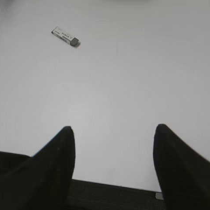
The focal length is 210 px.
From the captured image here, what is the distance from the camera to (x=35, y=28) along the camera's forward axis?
1.441 ft

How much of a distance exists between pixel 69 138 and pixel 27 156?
0.848 ft

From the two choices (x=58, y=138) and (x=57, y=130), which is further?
(x=57, y=130)

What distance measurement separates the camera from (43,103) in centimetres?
37.1

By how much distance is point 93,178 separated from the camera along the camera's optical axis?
1.039 ft

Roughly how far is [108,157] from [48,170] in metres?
0.25

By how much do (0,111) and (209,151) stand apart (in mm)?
338

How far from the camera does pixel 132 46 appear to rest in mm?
404

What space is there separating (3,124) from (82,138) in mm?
134

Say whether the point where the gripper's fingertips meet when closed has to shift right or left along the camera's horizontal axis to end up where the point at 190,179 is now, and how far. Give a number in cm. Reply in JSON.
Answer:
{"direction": "right", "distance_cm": 2.3}

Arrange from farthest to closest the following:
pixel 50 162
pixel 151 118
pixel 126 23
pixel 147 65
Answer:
pixel 126 23, pixel 147 65, pixel 151 118, pixel 50 162

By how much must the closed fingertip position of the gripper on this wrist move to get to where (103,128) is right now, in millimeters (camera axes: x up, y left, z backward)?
(-16, 7, -223)

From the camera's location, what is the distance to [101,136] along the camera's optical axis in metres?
0.34

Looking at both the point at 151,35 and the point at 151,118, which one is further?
the point at 151,35

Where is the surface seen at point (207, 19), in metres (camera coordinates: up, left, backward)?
(0.170, -0.205, -0.414)

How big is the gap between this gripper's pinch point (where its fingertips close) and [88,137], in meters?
0.22

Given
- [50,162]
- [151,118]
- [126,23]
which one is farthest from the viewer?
[126,23]

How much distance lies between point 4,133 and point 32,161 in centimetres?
30.3

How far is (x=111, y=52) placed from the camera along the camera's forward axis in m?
0.40

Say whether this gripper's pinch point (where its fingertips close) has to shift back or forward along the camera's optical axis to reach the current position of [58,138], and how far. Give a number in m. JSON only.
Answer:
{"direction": "back", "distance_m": 0.020}

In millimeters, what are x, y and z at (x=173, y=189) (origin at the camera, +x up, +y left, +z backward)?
(-35, -29, -91)

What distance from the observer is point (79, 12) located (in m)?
0.45

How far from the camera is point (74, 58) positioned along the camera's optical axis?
0.40m

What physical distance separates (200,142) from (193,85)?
0.10 meters

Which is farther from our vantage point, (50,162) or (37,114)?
(37,114)

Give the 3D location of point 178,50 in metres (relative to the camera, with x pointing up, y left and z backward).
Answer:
(0.101, -0.137, -0.391)

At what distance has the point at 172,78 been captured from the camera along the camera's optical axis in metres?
0.37
